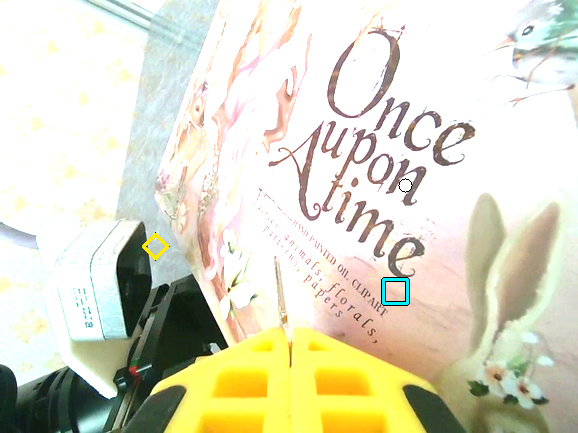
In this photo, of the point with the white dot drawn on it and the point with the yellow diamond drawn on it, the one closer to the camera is the point with the white dot drawn on it.
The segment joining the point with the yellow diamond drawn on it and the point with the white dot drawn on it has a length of 42.9 centimeters.
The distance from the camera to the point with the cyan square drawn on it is 8.5 centimeters.
